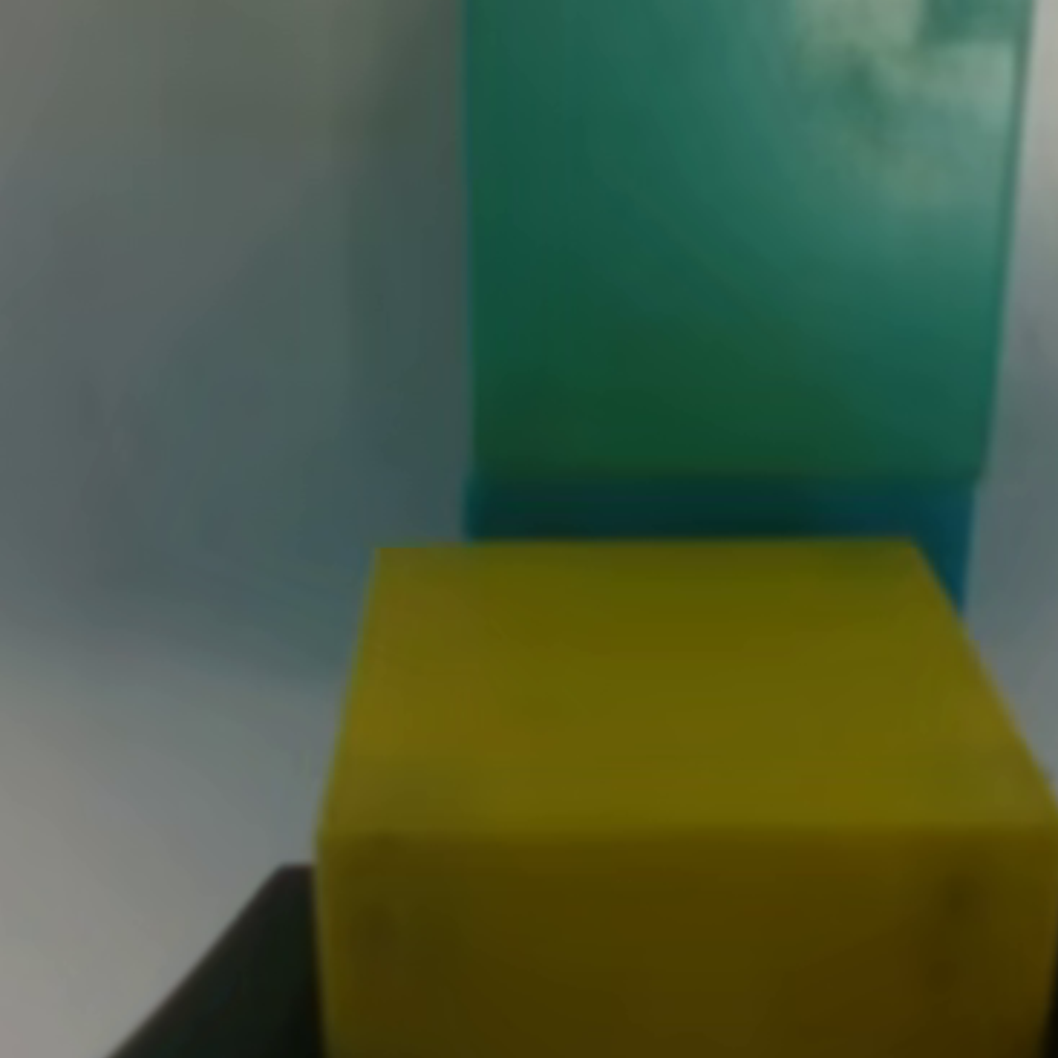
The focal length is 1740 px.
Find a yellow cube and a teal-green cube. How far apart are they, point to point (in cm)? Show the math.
Yellow cube: pixel (681, 863), depth ≈ 10.0 cm
Teal-green cube: pixel (742, 200), depth ≈ 13.8 cm
Difference in the image plane ≈ 4.5 cm
Depth difference = 13.8 − 10.0 = 3.8 cm
Distance = √(difference in the image plane² + depth difference²) = √(4.5² + 3.8²) = 5.9 cm
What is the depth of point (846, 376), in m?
0.143
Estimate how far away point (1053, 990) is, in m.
0.103
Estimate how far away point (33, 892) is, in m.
0.206
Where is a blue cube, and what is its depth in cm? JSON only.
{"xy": [713, 511], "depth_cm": 14.8}
